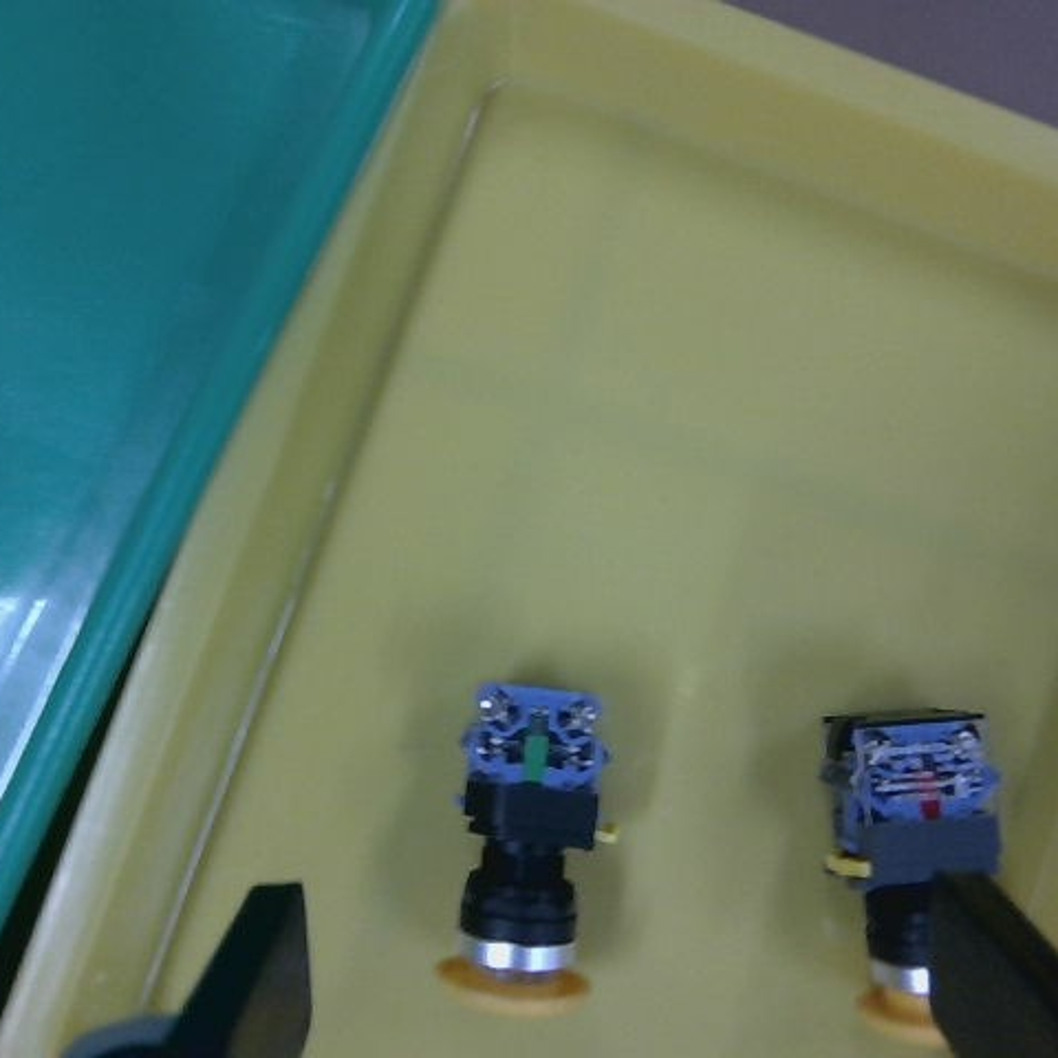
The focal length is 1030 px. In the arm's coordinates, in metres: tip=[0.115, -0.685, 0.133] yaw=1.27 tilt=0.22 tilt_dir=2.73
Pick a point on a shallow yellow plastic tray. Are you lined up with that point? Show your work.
Shallow yellow plastic tray: pixel (739, 384)
Going straight down, the gripper lands at: (580, 811)
Gap right in the image ≈ 0.049 m
Gap up in the image ≈ 0.109 m
Image right, in the arm's axes = (cos(yaw), sin(yaw)) = (cos(1.27), sin(1.27)) = (0.296, 0.955)
Image up, in the arm's axes = (-sin(yaw), cos(yaw)) = (-0.955, 0.296)
Move = gap right × image right + gap up × image up = 0.049 × (0.296, 0.955) + 0.109 × (-0.955, 0.296) = (-0.090, 0.079) m
Target = tip + move = (0.115, -0.685) + (-0.090, 0.079) = (0.025, -0.606) m
Length of the move = √((-0.090)² + 0.079²) = 0.120 m
Lined up (within 0.02 m)? 0.120 ≥ 0.02, so no
